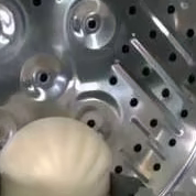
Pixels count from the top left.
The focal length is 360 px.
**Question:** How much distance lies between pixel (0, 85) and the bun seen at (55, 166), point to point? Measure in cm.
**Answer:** 6.8

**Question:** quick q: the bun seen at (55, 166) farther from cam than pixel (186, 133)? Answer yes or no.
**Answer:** No.

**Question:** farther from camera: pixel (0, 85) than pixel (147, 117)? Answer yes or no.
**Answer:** No.

